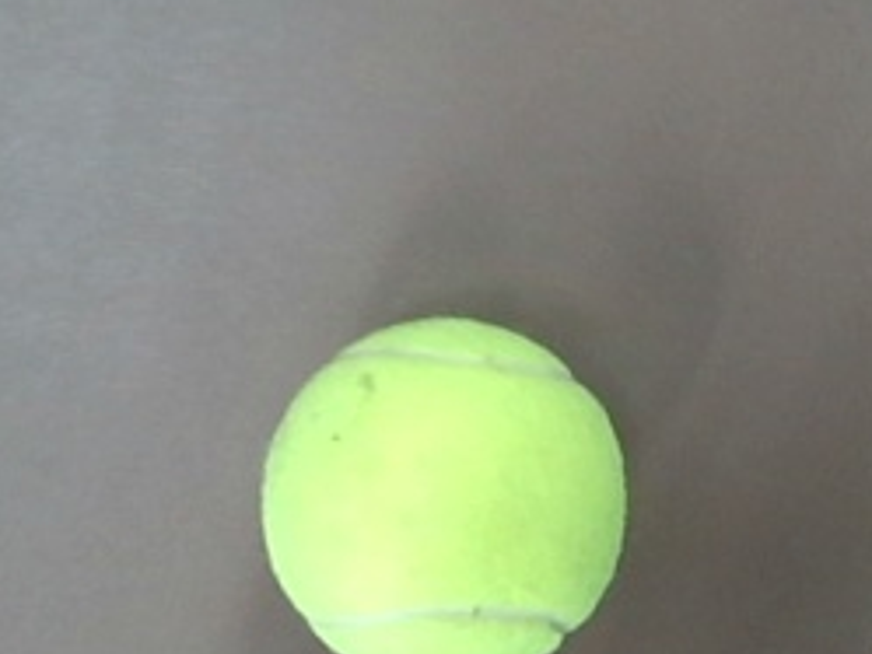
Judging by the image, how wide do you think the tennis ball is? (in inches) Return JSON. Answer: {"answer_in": 2.5}
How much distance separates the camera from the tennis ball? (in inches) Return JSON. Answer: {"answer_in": 8.9}
